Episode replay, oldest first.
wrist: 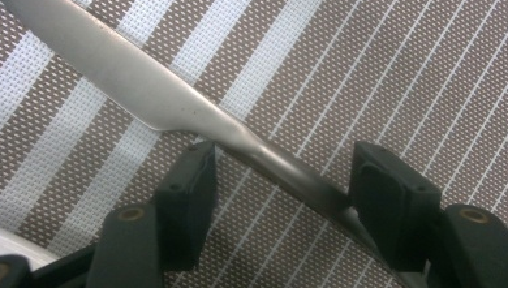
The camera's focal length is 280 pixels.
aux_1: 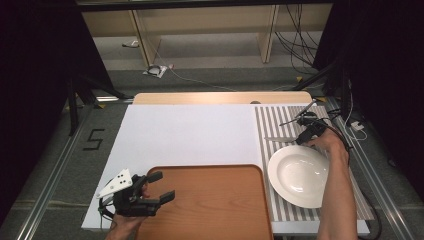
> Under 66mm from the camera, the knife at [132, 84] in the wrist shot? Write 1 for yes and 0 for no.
0
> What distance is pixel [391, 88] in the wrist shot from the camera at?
124mm
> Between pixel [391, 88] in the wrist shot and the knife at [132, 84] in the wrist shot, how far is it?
108mm
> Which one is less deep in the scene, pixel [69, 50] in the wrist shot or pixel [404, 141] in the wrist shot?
pixel [69, 50] in the wrist shot
